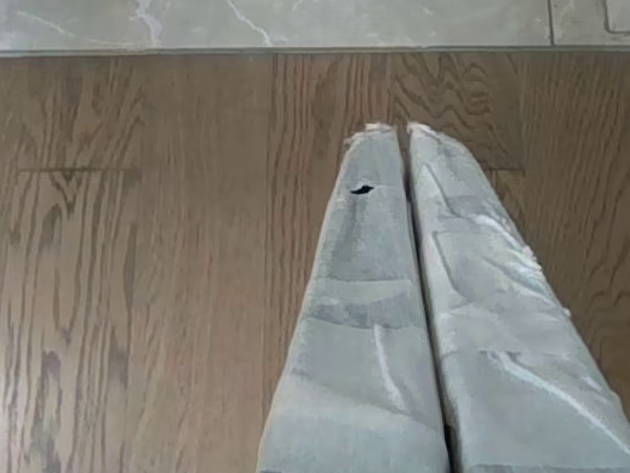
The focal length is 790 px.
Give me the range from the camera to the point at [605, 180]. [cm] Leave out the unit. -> 79.4
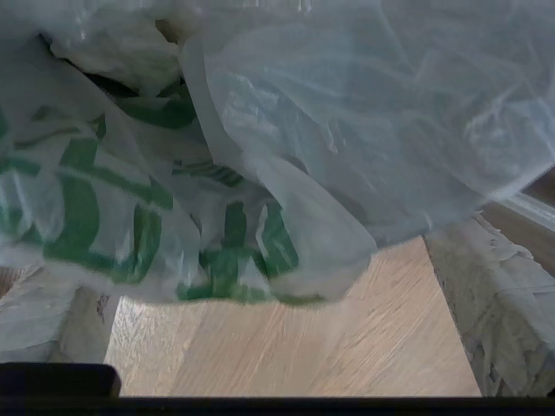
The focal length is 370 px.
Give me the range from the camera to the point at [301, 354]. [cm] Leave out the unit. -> 62.7
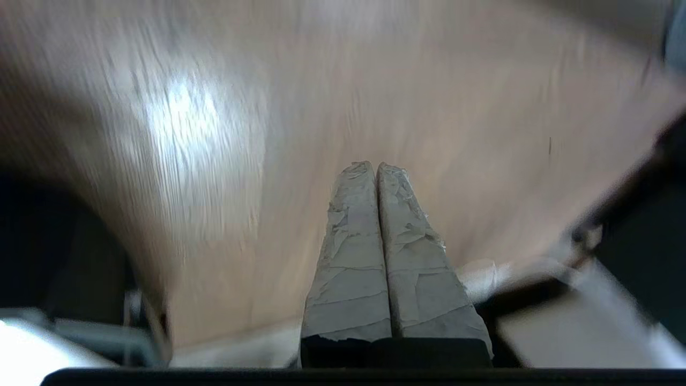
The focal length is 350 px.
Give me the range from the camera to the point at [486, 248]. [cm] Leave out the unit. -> 117.9
